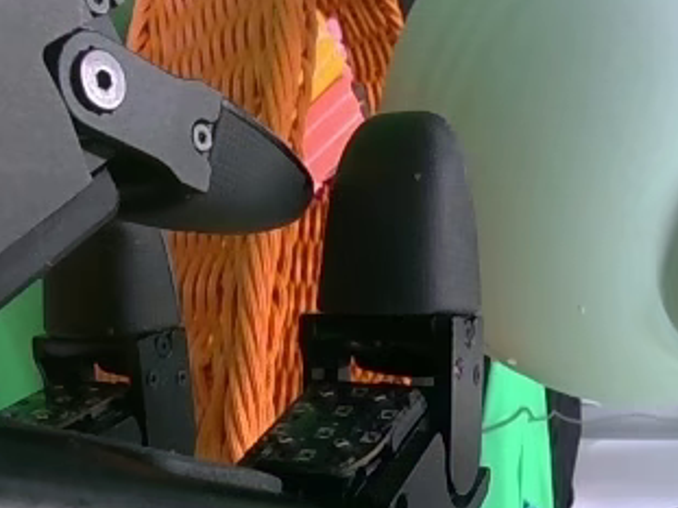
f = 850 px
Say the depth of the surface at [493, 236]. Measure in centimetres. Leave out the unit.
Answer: 25.0
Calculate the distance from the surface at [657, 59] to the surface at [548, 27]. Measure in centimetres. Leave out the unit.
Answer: 3.0
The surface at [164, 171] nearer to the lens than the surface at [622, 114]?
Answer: Yes.
